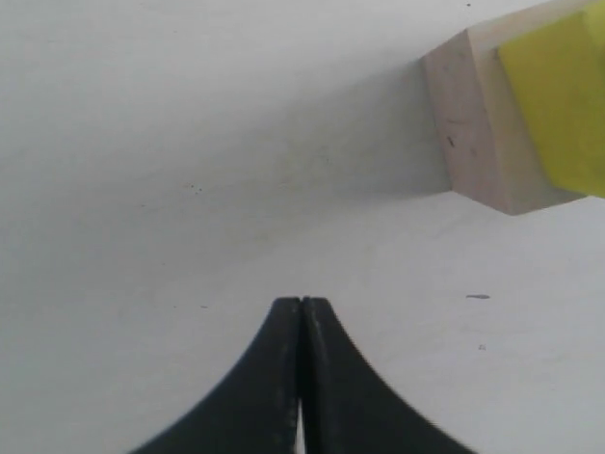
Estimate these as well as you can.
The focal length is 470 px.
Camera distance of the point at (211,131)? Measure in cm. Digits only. 26.8
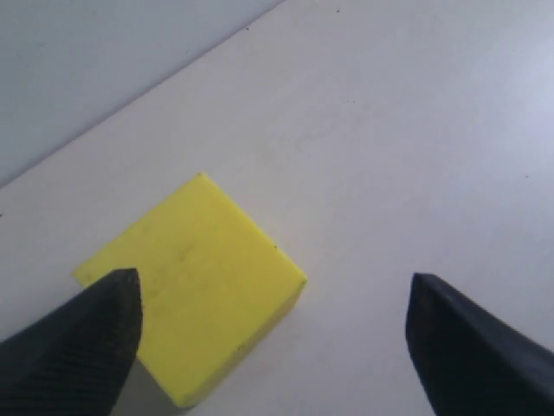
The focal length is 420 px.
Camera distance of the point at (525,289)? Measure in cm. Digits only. 21.7
